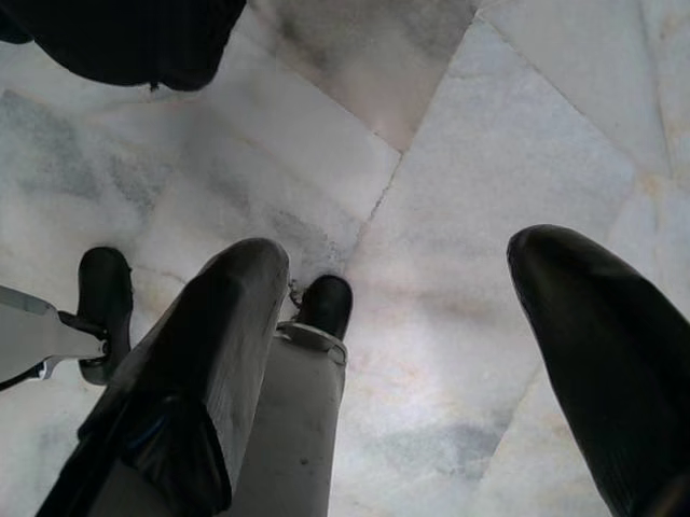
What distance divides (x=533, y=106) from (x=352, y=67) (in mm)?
252

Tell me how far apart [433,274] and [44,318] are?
46.1 cm

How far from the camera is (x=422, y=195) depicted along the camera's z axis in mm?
601

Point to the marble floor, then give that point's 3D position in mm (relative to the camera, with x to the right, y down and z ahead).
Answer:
(519, 141), at (236, -150, 598)

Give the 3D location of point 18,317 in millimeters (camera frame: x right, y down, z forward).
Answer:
(-302, 61, 401)

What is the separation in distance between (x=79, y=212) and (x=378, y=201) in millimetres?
405

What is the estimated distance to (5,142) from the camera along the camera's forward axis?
1.879 feet

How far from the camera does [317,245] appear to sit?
0.600m

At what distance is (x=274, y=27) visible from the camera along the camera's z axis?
57.7cm

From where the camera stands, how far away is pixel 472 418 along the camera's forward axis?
0.633 m

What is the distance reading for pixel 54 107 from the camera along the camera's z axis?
1.872 ft

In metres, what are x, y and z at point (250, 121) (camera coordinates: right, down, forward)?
(-0.128, -0.174, 0.583)

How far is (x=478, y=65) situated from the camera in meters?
0.591

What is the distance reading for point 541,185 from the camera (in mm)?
603

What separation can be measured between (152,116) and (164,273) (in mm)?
209
